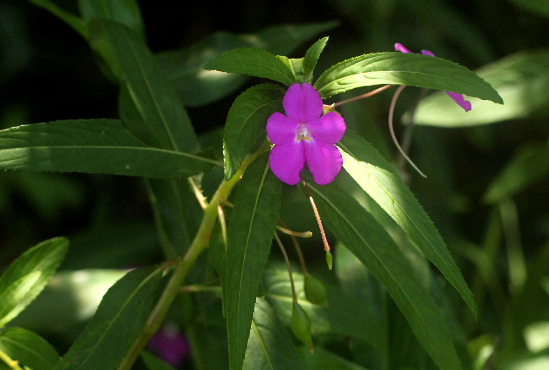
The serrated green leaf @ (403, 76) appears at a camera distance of 24.6 cm.
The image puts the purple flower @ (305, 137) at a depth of 25.5 cm.
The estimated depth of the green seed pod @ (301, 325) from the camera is 27.6 cm.
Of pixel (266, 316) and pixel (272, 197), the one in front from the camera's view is pixel (272, 197).
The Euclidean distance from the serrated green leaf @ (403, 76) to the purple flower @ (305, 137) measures 4.0 cm.
